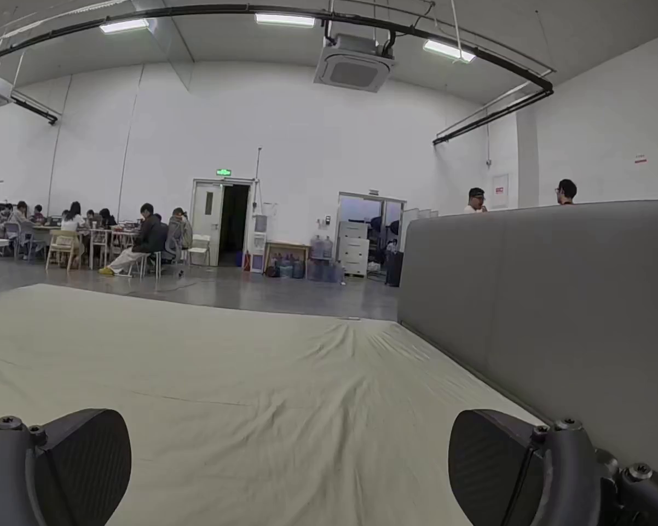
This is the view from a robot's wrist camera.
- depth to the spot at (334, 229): 7.37 m
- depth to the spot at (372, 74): 3.92 m
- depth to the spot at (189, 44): 5.62 m
